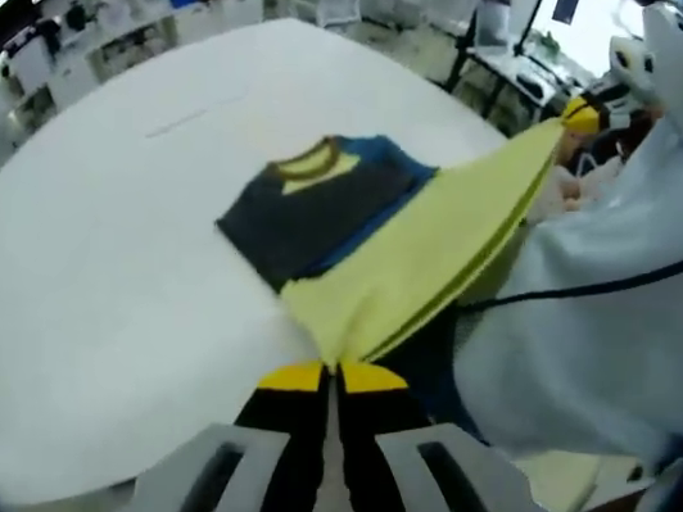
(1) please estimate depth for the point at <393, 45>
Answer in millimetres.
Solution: 2584 mm.
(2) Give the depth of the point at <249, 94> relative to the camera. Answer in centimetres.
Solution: I'd estimate 53.2 cm.
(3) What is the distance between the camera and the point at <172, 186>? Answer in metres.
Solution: 0.390 m or so.
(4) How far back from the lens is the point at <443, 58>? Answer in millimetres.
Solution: Maybe 2633 mm.
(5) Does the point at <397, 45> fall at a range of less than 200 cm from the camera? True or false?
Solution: False
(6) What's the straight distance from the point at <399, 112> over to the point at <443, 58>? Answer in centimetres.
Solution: My estimate is 324.1 cm.
